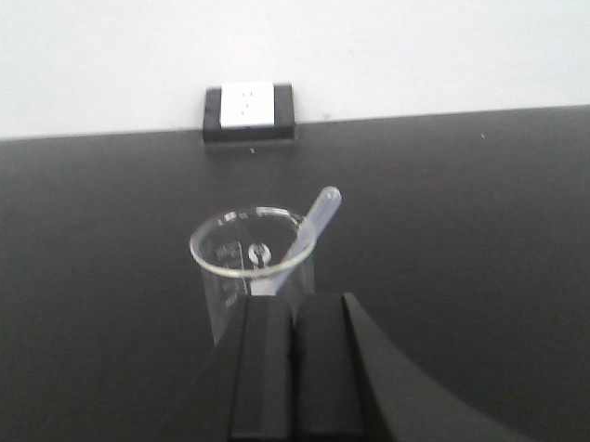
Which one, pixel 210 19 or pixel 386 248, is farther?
pixel 210 19

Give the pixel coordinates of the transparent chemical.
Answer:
(241, 268)

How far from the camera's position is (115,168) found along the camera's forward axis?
67.4 cm

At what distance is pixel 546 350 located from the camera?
0.32m

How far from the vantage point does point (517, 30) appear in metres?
0.74

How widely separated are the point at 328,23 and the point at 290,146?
0.700 ft

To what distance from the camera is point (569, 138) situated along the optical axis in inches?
25.95

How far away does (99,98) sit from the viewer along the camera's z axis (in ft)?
2.60

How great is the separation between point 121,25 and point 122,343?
57.9 centimetres

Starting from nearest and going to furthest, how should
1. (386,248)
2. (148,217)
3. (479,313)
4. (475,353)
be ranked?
(475,353), (479,313), (386,248), (148,217)

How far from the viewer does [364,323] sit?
0.10 metres

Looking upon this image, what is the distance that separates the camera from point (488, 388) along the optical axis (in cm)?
29.3

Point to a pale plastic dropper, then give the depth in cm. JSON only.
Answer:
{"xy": [313, 227], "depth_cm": 26.4}

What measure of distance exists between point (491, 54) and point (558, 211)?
1.278 feet

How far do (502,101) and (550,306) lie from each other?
55.0 cm

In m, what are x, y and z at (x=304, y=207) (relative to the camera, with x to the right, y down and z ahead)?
(0.011, -0.016, 0.530)

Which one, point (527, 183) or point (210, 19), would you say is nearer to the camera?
point (527, 183)

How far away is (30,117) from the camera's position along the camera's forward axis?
2.647ft

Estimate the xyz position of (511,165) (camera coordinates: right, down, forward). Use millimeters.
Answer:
(279, -72, 595)

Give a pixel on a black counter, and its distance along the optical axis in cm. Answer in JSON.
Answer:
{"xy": [461, 230], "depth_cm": 46.2}
